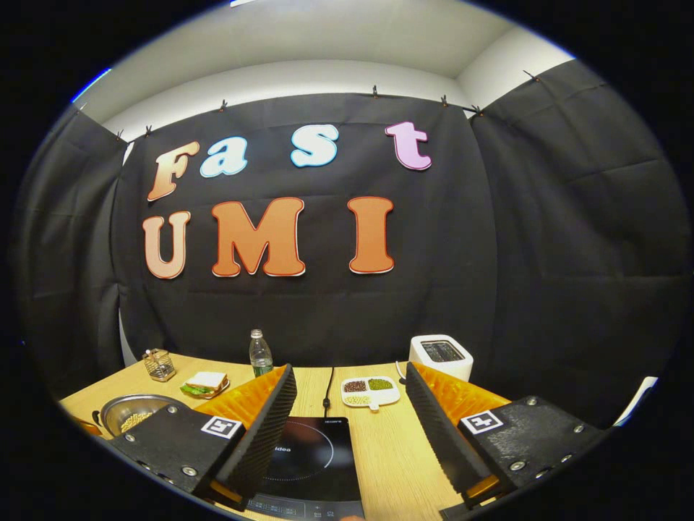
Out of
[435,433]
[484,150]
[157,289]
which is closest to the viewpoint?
[435,433]

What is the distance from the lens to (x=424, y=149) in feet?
2.839

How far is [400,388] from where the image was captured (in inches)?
21.38

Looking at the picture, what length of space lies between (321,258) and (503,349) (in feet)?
2.853

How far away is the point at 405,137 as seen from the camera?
2.813 ft

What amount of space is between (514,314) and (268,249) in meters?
1.002

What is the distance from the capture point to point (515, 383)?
0.623m

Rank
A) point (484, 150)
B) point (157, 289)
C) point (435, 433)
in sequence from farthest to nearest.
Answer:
point (484, 150), point (157, 289), point (435, 433)

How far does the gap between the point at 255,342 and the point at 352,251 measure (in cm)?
47.7

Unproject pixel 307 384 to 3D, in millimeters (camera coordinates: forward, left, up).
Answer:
(613, 122, -434)

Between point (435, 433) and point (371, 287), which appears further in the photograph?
point (371, 287)

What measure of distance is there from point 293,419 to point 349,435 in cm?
13.7

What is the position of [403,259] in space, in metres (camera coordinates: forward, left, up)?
(0.840, -0.210, 0.005)

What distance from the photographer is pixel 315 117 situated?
2.733 feet

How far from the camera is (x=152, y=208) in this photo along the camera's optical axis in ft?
2.521

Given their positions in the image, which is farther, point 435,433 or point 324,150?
point 324,150

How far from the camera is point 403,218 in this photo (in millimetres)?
845

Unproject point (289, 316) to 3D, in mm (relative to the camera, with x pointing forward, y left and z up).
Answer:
(805, 210, -231)

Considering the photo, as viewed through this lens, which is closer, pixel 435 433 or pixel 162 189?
pixel 435 433

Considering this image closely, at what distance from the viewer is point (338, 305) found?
0.821 meters

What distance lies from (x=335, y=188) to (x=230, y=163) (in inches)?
18.80

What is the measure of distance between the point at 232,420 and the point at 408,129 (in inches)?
44.75

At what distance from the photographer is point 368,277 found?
0.832 m
